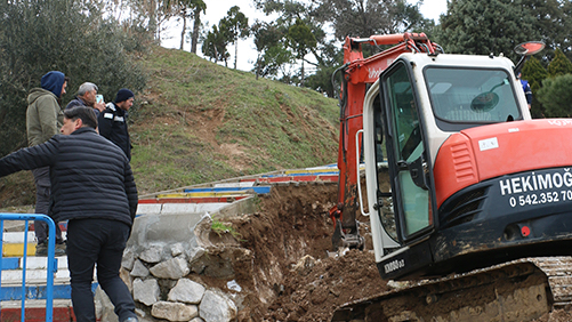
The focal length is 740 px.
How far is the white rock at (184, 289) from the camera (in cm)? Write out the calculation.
Edge pixels: (171, 287), (200, 301)
Actual size: about 32.1 cm
Size in pixels = sqrt((200 - 171)^2 + (301 - 287)^2) = 32 px
Distance = focal length * actual size / size in pixels = 740 * 32.1 / 32 = 742.3 cm
